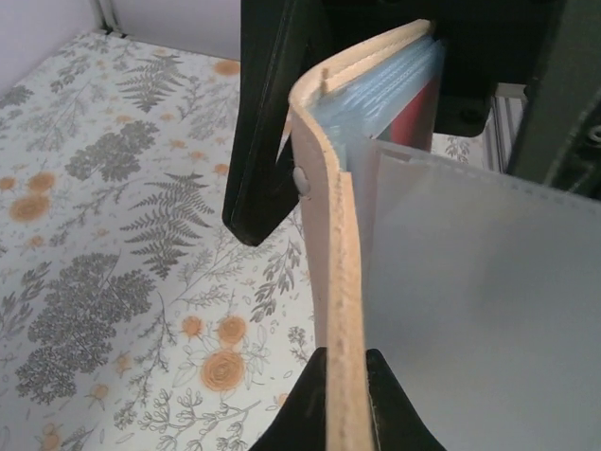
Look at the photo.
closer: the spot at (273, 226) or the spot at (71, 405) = the spot at (273, 226)
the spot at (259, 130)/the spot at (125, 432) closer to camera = the spot at (259, 130)
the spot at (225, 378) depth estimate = 38.8cm
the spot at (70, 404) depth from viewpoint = 37.3cm
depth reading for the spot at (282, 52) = 11.0cm
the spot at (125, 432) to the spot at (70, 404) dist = 5.7cm
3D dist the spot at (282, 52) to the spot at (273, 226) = 4.9cm
